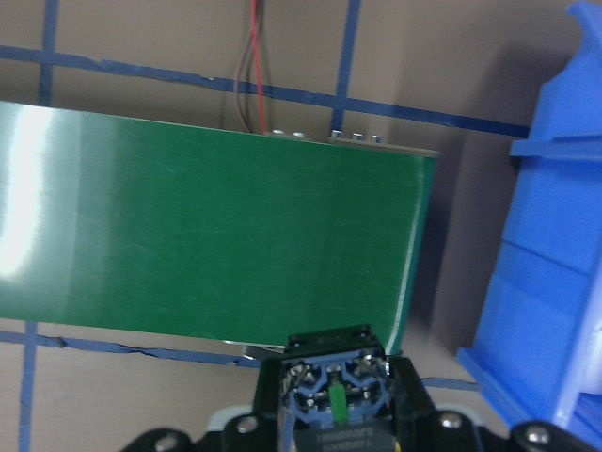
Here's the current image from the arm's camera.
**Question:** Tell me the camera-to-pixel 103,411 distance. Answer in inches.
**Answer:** 15.7 inches

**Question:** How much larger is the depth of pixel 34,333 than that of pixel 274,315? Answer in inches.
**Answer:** 2.6 inches

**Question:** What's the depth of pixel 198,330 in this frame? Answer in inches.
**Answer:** 12.4 inches

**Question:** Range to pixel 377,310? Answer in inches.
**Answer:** 12.7 inches

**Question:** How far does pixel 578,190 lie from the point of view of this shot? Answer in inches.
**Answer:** 11.6 inches

